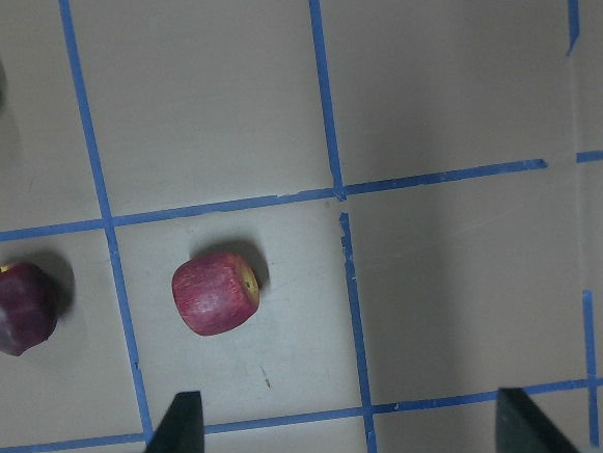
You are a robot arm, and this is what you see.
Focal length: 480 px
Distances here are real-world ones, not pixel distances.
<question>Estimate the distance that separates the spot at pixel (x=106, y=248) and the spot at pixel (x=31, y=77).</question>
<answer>18 centimetres</answer>
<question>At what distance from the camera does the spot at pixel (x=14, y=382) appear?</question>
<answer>53 centimetres</answer>
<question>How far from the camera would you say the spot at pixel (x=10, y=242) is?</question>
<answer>50 centimetres</answer>
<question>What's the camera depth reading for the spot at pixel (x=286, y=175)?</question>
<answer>48 centimetres</answer>
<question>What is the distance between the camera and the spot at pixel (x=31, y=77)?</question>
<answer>48 centimetres</answer>
